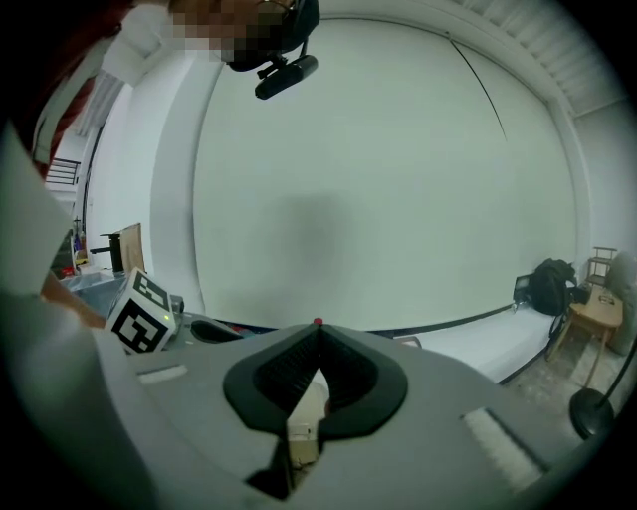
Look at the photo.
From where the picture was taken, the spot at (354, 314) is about five hundred sixty-two millimetres away.
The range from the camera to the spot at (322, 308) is five hundred seventy-two millimetres.
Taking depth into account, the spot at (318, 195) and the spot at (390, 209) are two hundred sixty-four millimetres apart.
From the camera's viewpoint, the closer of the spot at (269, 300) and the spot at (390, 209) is the spot at (390, 209).
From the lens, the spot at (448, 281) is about five hundred eleven millimetres away.
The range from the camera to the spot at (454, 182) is four hundred sixty-two millimetres.
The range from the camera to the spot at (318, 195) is five hundred twenty-four millimetres.
